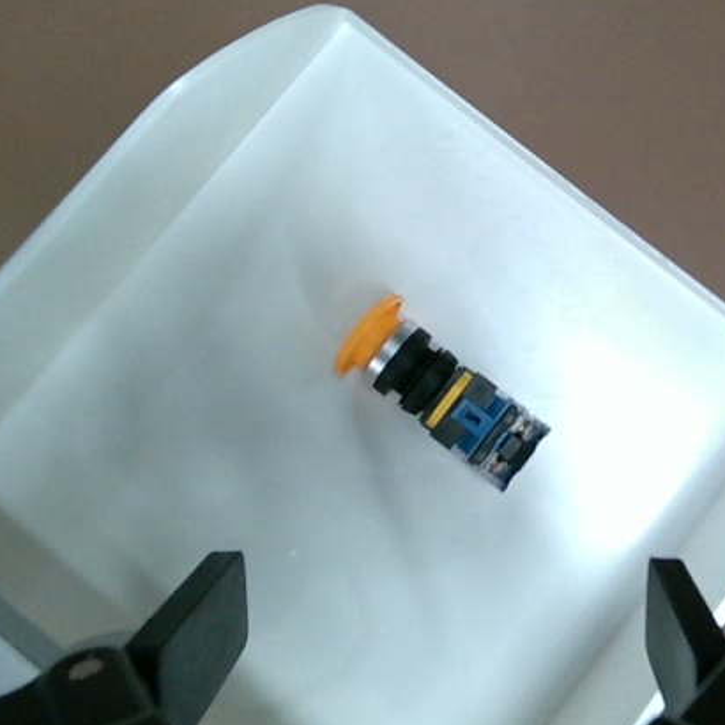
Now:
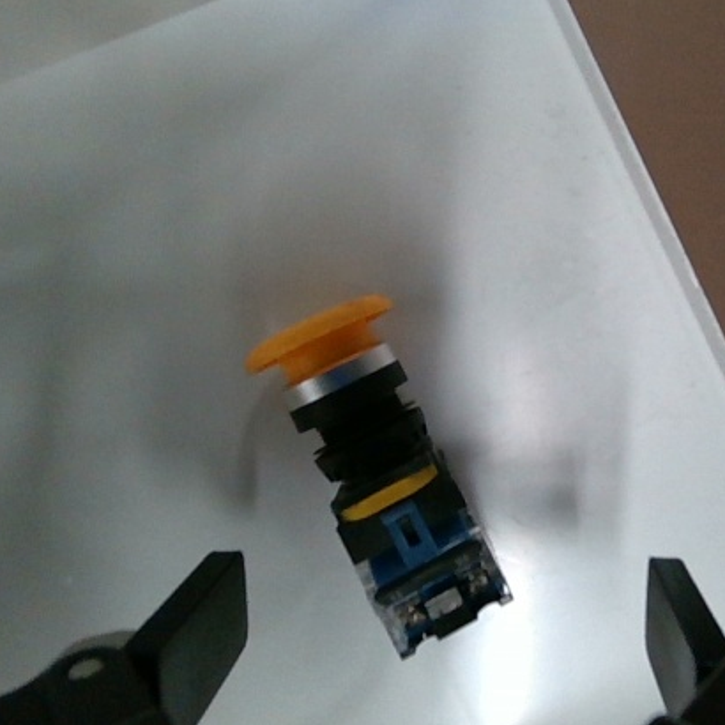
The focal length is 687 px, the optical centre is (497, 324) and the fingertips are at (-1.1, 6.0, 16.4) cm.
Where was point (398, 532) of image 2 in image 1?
[464, 419]
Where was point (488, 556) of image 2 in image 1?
[524, 410]
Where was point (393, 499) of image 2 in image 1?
[451, 401]
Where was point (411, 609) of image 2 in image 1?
[494, 461]
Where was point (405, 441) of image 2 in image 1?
[446, 369]
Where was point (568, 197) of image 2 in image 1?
[481, 183]
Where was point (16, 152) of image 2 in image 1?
[140, 324]
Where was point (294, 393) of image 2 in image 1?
[369, 372]
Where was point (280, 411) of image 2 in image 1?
[367, 388]
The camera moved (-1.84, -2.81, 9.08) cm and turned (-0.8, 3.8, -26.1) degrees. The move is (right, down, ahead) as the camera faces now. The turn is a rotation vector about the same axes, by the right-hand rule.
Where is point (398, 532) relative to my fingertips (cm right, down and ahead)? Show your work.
In image 1: (464, 419)
Lens distortion: small
With the camera's turn undone = (464, 419) rotated by (0.8, -3.8, 26.1) degrees = (383, 376)
Parallax in y = 376 - 532 = -156 px
Pixels from centre = 376 - 324 = 52 px
Depth = (focal length * move down - pixels from centre * move ahead) / parallax = (687 * (-2.81) - 52 * 9.08) / (-156) = (-1930.47 - 472.16) / (-156) = -2402.63 / (-156) = 15.4 cm
Right of the camera = (x - centre x) * depth / focal length = (398 - 497) * 15.4 / 687 = -2.2 cm
Down from the camera = (y - centre y) * depth / focal length = (532 - 324) * 15.4 / 687 = 4.7 cm
Offset = (right, down, depth) - fingertips = (-2.2, 4.7, 15.4) - (-1.1, 6.0, 16.4) = (-1.1, -1.3, -1.0) cm
Between the fingers? maybe
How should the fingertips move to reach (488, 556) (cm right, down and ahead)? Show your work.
In image 1: (524, 410)
Lens distortion: small
With the camera's turn undone = (524, 410) rotated by (0.8, -3.8, 26.1) degrees = (442, 394)
Parallax in y = 394 - 556 = -162 px
Pixels from centre = 394 - 324 = 70 px
Depth = (focal length * move down - pixels from centre * move ahead) / parallax = (687 * (-2.81) - 70 * 9.08) / (-162) = (-1930.47 - 635.6) / (-162) = -2566.07 / (-162) = 15.8 cm
Right of the camera = (x - centre x) * depth / focal length = (488 - 497) * 15.8 / 687 = -0.2 cm
Down from the camera = (y - centre y) * depth / focal length = (556 - 324) * 15.8 / 687 = 5.3 cm
Offset = (right, down, depth) - fingertips = (-0.2, 5.3, 15.8) - (-1.1, 6.0, 16.4) = (0.9, -0.7, -0.6) cm
Between the fingers? yes
